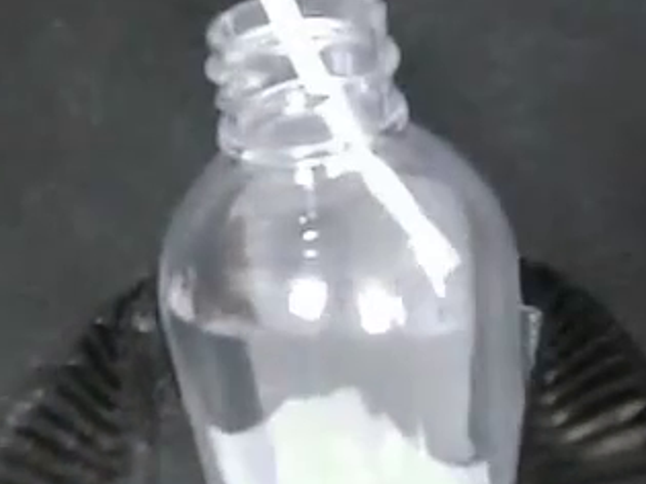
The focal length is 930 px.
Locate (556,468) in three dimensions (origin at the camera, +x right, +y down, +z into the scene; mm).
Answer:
(24, 23, 98)

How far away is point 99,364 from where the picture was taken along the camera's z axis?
0.371 feet

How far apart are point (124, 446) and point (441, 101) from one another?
7.0 centimetres

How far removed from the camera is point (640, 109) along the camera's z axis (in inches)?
5.50

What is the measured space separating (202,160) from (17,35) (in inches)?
1.35

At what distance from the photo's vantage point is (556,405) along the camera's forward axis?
0.11m

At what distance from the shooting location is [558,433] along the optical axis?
0.10 meters

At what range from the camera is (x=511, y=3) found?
133 mm

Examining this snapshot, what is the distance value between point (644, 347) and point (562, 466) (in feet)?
0.24

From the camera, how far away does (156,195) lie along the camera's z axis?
0.16 meters

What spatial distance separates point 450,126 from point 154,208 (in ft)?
0.17

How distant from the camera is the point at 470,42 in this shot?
13.7 cm

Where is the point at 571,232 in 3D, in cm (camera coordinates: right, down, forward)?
(4.1, -0.2, 15.3)

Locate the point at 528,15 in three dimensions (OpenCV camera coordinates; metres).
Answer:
(0.030, -0.033, 0.133)

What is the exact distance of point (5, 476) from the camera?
95 mm

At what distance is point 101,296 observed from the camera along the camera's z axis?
0.17m
